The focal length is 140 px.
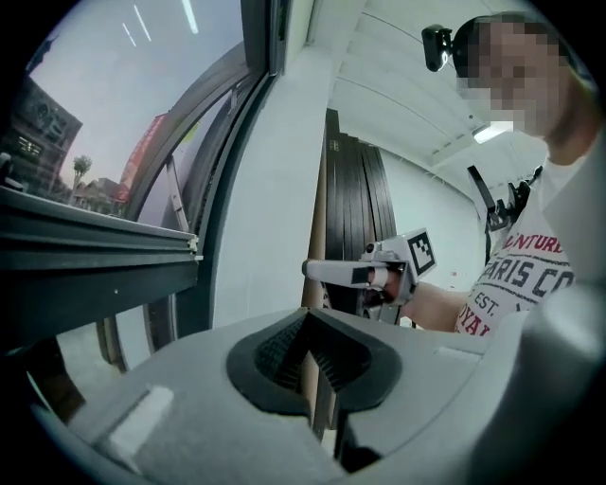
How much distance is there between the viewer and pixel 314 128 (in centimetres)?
43.8

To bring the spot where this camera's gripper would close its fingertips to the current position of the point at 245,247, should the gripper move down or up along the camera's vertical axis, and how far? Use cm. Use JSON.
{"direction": "up", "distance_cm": 3.4}

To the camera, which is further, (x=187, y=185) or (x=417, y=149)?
(x=417, y=149)

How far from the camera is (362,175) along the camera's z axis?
631 millimetres

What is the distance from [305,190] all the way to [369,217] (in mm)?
367

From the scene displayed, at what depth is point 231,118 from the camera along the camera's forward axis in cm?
32.4

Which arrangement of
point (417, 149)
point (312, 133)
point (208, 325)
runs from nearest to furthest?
point (208, 325)
point (312, 133)
point (417, 149)

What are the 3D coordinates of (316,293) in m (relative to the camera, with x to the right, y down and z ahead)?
(0.040, 0.168, 0.439)

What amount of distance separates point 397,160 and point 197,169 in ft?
7.990

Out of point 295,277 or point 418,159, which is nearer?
point 295,277

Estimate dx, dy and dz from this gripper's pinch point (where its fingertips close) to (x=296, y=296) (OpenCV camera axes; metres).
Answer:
(-0.028, 0.103, 0.276)

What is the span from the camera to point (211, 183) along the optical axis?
30.8 cm

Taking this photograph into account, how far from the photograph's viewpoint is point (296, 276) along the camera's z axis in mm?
390

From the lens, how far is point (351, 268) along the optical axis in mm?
162

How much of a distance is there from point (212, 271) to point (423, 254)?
44.3 cm

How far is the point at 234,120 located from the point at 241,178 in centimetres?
18.6

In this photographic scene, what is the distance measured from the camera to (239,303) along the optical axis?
35.9 cm

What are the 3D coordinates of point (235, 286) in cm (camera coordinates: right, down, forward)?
(-19.0, 12.7, 36.2)

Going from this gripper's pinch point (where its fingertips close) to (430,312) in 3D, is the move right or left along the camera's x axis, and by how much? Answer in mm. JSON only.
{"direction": "right", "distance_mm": 191}

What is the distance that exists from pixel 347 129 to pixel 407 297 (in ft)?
6.944

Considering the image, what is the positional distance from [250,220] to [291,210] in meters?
0.118

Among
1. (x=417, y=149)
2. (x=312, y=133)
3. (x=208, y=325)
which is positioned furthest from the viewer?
(x=417, y=149)

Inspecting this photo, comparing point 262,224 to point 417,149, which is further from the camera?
point 417,149

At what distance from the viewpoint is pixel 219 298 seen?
1.153ft

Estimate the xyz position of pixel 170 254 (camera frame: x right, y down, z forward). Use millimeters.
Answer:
(-249, 26, 210)

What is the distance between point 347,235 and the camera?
589 millimetres

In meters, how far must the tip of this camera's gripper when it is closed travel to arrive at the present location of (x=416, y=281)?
0.140
